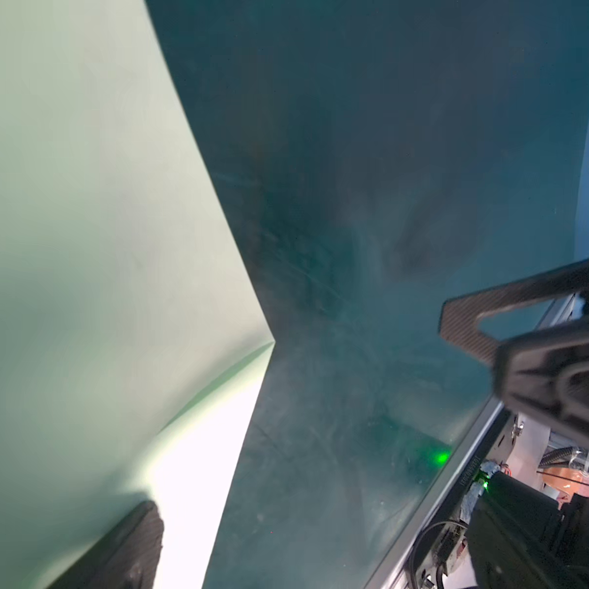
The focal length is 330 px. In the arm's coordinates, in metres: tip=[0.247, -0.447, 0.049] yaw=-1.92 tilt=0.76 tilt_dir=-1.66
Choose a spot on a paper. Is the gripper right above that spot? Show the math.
Paper: pixel (27, 255)
Going straight down, the gripper lands at: (245, 437)
Gap right in the picture ≈ -0.049 m
Gap up in the picture ≈ 0.066 m
Picture right, in the arm's axes = (cos(yaw), sin(yaw)) = (cos(-1.92), sin(-1.92)) = (-0.342, -0.940)
Picture up, in the arm's axes = (-sin(yaw), cos(yaw)) = (0.940, -0.342)
Move = gap right × picture right + gap up × picture up = -0.049 × (-0.342, -0.940) + 0.066 × (0.940, -0.342) = (0.079, 0.023) m
Target = tip + move = (0.247, -0.447) + (0.079, 0.023) = (0.326, -0.424) m
Distance to move = √(0.079² + 0.023²) = 0.082 m
Lined up (within 0.02 m)? 0.082 ≥ 0.02, so no
